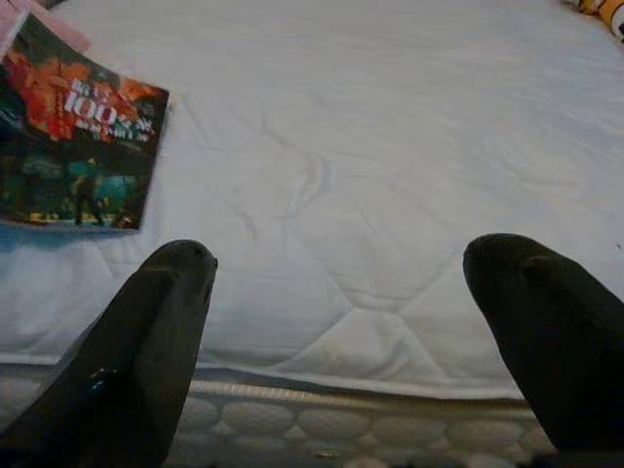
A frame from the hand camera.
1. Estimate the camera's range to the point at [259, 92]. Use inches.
About 18.9 in.
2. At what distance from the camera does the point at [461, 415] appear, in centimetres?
About 32.2 cm.
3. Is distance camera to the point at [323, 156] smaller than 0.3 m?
No.
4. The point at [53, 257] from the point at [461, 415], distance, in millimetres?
About 348 mm.
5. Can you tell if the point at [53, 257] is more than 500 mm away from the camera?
No.
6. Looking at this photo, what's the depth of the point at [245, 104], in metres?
About 0.456 m.
